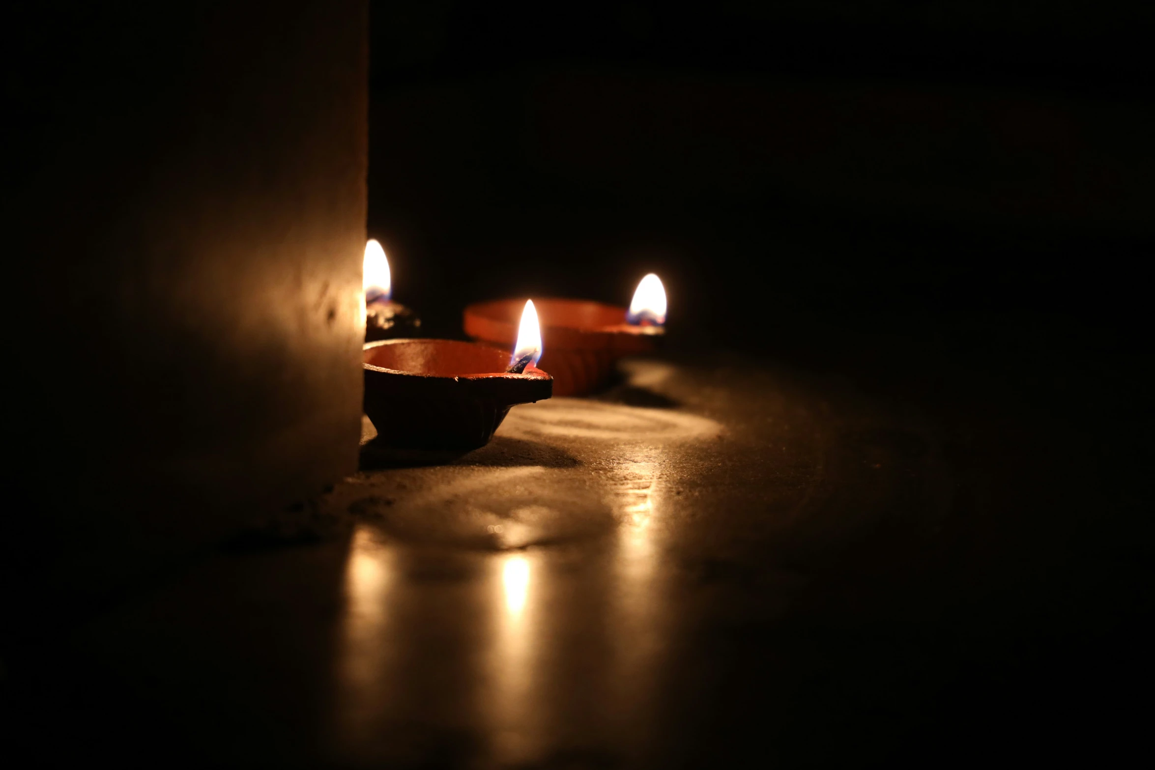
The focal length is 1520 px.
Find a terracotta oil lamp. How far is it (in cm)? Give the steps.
Position in the image: (580, 332)
Edges: (469, 335), (663, 330)
Size in pixels = sqrt((663 - 469)^2 + (335 - 330)^2) = 194 px
Physical size ≈ 7.3 cm
Depth = focal length * physical size / size in pixels = 1520 * 7.3 / 194 = 57.2 cm
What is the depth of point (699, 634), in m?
0.370
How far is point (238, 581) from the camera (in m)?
0.381
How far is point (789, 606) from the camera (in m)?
0.384
